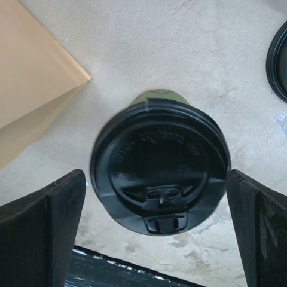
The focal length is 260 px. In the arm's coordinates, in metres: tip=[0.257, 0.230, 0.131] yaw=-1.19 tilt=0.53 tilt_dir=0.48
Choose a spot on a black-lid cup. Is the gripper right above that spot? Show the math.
Black-lid cup: pixel (160, 156)
Where the gripper would land: (155, 174)
Gap right in the image ~ 0.003 m
Gap up in the image ~ 0.014 m
Image right, in the arm's axes = (cos(yaw), sin(yaw)) = (cos(-1.19), sin(-1.19)) = (0.372, -0.928)
Image up, in the arm's axes = (-sin(yaw), cos(yaw)) = (0.928, 0.372)
Move = gap right * image right + gap up * image up = 0.003 * (0.372, -0.928) + 0.014 * (0.928, 0.372) = (0.014, 0.002) m
Target = tip + move = (0.257, 0.230) + (0.014, 0.002) = (0.271, 0.232) m
Distance to move = sqrt(0.014**2 + 0.002**2) = 0.014 m
Lined up (within 0.02 m)? 0.014 < 0.02, so yes
